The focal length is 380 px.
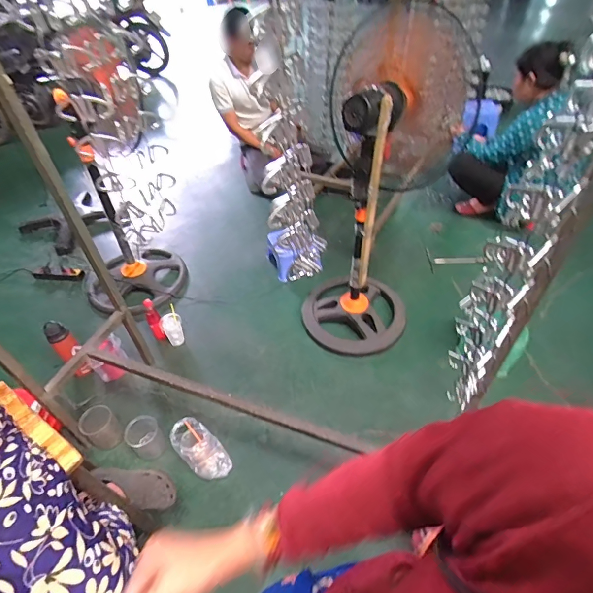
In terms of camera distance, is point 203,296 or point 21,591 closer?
point 21,591

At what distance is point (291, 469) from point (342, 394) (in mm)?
362

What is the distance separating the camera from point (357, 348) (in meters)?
1.694

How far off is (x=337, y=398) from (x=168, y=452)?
66.9cm

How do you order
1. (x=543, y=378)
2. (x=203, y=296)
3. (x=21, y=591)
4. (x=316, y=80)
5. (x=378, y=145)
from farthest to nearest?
(x=316, y=80), (x=203, y=296), (x=543, y=378), (x=378, y=145), (x=21, y=591)

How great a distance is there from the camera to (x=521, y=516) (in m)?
0.174

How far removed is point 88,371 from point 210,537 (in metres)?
1.383

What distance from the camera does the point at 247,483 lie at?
4.249ft

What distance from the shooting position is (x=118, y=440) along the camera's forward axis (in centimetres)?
141.9

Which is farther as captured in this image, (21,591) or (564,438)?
(21,591)

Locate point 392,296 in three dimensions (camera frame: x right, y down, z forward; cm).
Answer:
(46.8, -0.1, 186.0)

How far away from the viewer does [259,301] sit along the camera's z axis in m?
1.862

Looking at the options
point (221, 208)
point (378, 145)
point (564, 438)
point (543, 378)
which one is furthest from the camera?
point (221, 208)

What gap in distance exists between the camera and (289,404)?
1584mm

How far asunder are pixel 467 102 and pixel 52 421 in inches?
94.97

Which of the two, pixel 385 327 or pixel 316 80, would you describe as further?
pixel 316 80

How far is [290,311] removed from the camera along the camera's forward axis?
6.096 feet

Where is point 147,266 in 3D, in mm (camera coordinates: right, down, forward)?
(-809, -164, 2062)

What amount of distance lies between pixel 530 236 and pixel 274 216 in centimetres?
35.0

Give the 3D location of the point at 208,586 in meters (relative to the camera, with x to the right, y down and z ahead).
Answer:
(-0.084, 0.277, 0.363)

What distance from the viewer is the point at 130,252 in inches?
78.64

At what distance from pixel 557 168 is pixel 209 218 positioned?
229.9 centimetres

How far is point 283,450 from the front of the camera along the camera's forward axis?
1.390 meters
